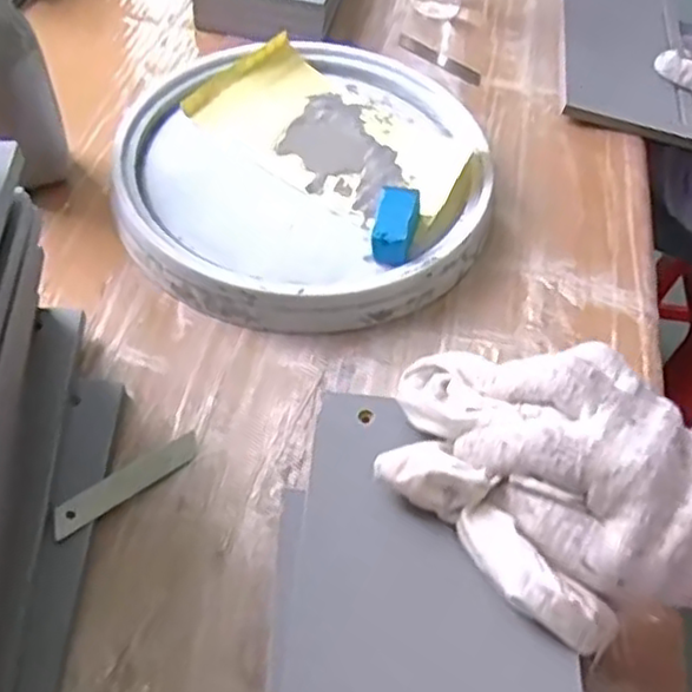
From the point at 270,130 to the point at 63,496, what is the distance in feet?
1.162

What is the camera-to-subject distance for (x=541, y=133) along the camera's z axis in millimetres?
718

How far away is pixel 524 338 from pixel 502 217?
0.405 ft

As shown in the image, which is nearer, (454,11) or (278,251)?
(278,251)

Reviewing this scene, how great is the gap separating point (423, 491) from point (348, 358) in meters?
0.189

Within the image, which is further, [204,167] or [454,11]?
[454,11]

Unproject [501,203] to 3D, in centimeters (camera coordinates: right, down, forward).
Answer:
(12.8, -11.7, 64.1)

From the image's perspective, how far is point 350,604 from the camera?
15.02 inches

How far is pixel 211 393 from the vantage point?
52.2cm

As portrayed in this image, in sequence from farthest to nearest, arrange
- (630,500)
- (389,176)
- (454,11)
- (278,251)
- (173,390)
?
(454,11), (389,176), (278,251), (173,390), (630,500)

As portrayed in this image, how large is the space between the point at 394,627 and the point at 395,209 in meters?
0.303

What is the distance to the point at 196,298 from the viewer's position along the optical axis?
553 millimetres

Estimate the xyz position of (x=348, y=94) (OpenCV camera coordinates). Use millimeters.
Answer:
(2, -222, 690)

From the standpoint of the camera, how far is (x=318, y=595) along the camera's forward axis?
0.383 m

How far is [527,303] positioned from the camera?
582mm

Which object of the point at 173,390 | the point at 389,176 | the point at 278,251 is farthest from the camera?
the point at 389,176

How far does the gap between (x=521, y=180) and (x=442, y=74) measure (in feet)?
0.556

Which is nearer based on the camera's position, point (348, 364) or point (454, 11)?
point (348, 364)

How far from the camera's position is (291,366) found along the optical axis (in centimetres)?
53.8

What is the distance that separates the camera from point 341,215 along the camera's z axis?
60.0 centimetres

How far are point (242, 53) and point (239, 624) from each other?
0.494 m

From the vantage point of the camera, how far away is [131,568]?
0.444 metres

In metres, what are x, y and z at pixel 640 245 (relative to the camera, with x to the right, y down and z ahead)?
(0.239, -0.081, 0.634)
